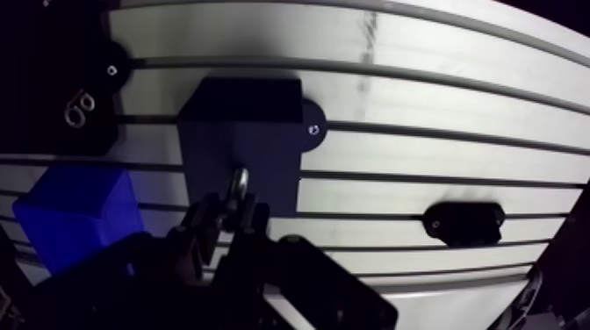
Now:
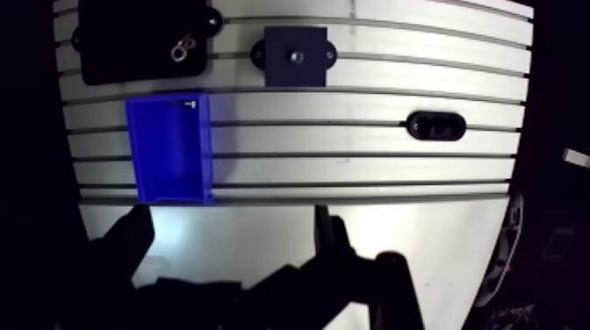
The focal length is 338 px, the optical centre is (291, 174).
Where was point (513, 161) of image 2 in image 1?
[545, 244]
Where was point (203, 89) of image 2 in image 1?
[121, 163]
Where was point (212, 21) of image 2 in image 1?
[112, 70]
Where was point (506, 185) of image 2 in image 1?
[528, 267]
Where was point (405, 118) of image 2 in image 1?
[422, 211]
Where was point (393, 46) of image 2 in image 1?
[428, 114]
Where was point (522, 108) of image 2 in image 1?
[579, 191]
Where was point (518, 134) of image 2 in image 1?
[562, 219]
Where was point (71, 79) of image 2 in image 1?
out of view
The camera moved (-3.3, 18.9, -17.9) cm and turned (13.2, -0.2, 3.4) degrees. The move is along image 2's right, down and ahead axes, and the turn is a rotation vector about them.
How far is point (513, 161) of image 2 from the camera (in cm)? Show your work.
Match in image 1: (545, 244)
Lens distortion: too large to triangulate
Depth: about 52.4 cm
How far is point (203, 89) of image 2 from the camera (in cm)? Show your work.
Match in image 1: (121, 163)
Lens distortion: too large to triangulate
Depth: about 46.6 cm
